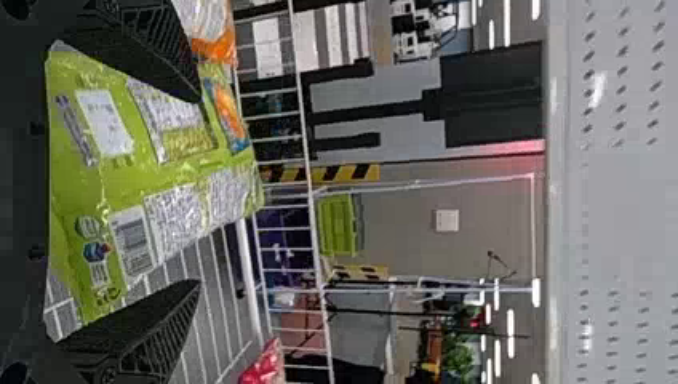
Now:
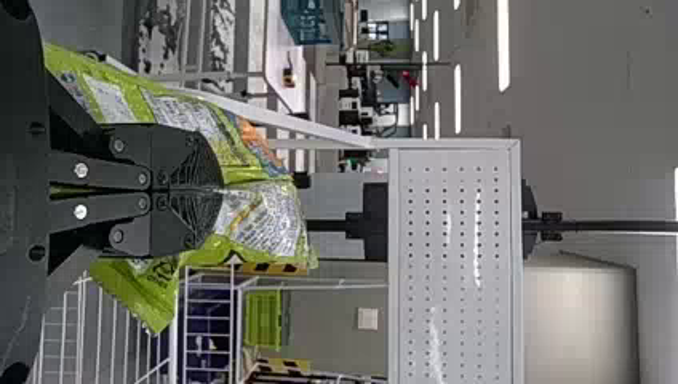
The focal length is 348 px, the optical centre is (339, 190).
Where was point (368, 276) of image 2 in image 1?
[446, 174]
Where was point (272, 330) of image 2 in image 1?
[347, 236]
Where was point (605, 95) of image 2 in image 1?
out of view
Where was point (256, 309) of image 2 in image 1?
[329, 216]
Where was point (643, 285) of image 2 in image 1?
out of view
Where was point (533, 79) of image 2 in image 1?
out of view
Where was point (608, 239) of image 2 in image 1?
out of view
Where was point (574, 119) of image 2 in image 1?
out of view
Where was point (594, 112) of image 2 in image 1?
out of view
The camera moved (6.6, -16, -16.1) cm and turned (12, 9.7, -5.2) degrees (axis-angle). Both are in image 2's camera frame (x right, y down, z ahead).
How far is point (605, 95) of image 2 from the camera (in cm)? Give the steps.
Same point in image 1: out of view, so can't triangulate
Estimated depth ≈ 234.7 cm
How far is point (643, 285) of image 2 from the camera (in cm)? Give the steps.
Same point in image 1: out of view, so can't triangulate
Estimated depth ≈ 191.4 cm
